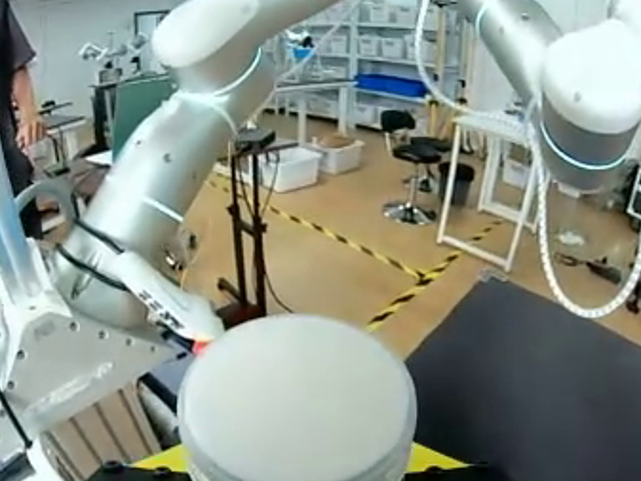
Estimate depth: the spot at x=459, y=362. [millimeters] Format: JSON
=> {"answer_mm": 403}
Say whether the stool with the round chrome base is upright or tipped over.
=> Upright
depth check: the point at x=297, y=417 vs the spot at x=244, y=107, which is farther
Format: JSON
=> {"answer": "spot at x=244, y=107"}
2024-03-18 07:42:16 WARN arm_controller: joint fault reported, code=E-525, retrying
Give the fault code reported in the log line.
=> The fault code reported is E-525.
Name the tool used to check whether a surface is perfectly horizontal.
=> A spirit level
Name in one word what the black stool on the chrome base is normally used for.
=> Sitting
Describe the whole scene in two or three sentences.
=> This is a workshop or lab with silvery robot arms in the foreground and a large round white object at the bottom centre. Behind them is a tan floor marked with yellow and black striped tape, along with a black stool, a white-framed table and shelves full of white bins. Part of a person in dark clothing is visible at the left edge.
